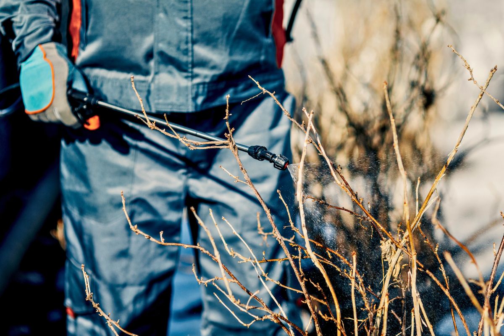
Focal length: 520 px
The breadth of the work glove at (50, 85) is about 132 mm.
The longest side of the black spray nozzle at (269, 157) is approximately 73 mm.
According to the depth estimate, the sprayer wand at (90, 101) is 1045 mm from the camera.
